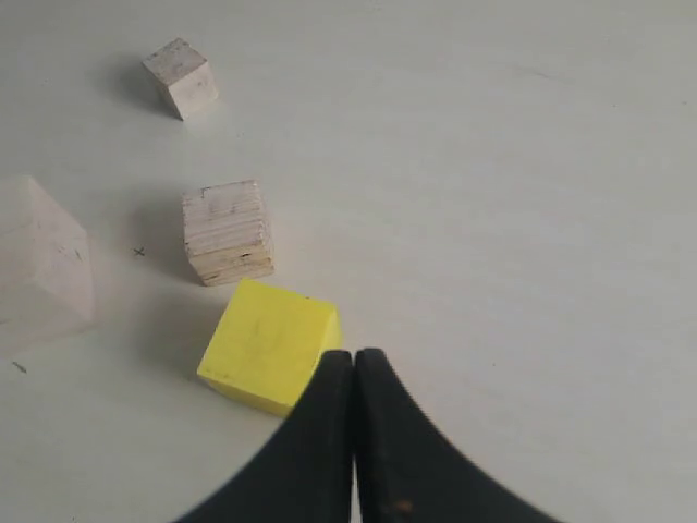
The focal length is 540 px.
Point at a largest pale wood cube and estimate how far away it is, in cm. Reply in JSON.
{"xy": [39, 268], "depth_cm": 31.0}
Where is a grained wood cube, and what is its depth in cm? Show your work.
Position in the image: (227, 231)
Opposite edges: (184, 242), (268, 225)
Span in the image = √((268 − 184)² + (242 − 225)²) = 86 px
Actual span ≈ 5.3 cm
Distance = focal length × actual span ÷ span in the image = 540 × 5.3 ÷ 86 = 33.3 cm
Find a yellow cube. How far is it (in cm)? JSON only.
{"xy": [270, 344], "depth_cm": 29.5}
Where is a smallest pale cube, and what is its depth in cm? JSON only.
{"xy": [182, 75], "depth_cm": 41.8}
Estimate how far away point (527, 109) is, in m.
0.44
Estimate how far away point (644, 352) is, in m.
0.34
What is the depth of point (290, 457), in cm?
7.4
